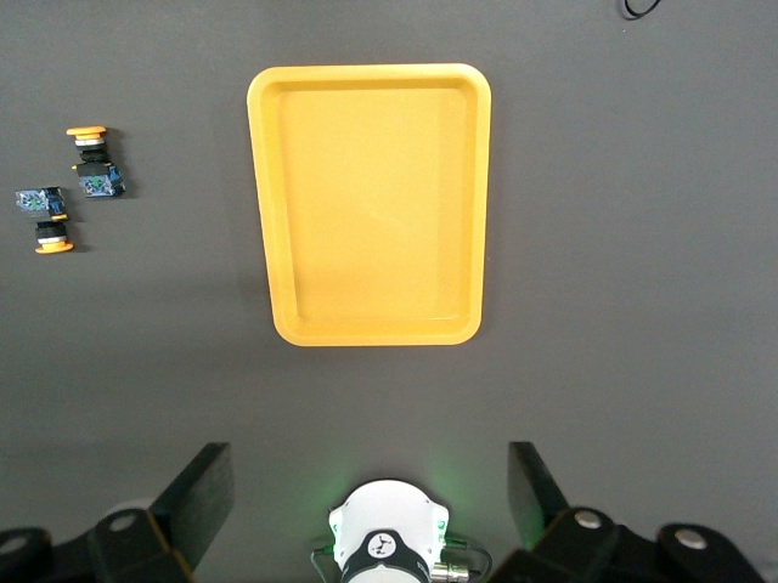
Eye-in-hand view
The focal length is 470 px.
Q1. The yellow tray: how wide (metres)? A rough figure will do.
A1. 0.27 meters.

